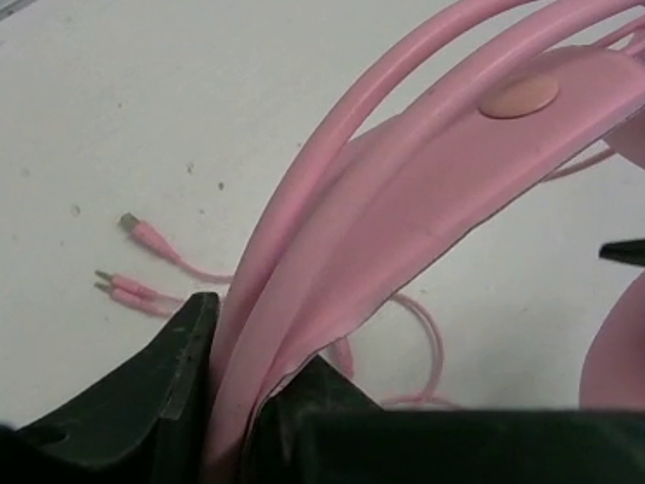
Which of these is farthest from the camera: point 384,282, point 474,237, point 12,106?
point 474,237

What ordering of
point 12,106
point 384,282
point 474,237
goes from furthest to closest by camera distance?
point 474,237, point 12,106, point 384,282

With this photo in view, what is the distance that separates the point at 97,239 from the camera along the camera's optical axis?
0.478m

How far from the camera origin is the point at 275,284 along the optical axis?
96mm

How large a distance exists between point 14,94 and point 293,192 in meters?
0.456

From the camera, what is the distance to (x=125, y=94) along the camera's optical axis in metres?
0.505

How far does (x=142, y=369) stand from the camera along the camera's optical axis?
97mm

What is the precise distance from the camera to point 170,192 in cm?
49.7

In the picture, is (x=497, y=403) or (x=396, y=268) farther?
(x=497, y=403)

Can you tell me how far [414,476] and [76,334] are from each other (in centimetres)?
46.6

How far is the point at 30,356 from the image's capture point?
451mm

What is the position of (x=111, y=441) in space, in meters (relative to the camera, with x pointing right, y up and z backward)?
(-0.022, -0.021, -0.068)

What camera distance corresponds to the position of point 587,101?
0.343 ft

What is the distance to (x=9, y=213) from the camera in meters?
0.468

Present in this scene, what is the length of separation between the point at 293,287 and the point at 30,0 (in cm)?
51.1

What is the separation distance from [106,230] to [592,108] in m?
0.426

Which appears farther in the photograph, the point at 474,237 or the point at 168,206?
the point at 474,237

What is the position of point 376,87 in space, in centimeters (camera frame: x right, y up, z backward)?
(0.9, 2.6, -11.4)

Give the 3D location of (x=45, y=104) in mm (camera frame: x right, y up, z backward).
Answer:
(-208, 103, -490)

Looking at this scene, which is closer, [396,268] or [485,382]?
[396,268]

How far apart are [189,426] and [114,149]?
0.437 metres

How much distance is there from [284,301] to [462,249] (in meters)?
0.456

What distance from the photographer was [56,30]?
0.504 metres
